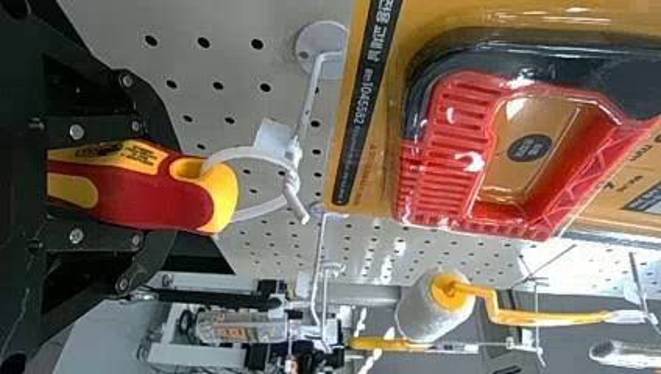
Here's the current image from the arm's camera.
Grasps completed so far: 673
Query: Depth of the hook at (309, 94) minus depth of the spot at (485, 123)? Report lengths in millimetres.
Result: Roughly 60 mm
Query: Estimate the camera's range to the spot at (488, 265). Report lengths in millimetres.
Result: Roughly 411 mm
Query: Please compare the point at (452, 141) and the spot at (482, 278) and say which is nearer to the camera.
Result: The point at (452, 141)
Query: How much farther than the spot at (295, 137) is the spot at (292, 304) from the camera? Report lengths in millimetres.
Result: Roughly 141 mm
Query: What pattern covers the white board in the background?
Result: Rows of small dark holes
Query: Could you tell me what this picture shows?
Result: A black gripper holds a red and yellow tool handle in front of a white pegboard hung with tools, including a packaged red and black item and a small paint roller.
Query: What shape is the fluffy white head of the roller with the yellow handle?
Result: It is a short, rounded cylinder.
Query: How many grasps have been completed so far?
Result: So far, 673 grasps have been completed.
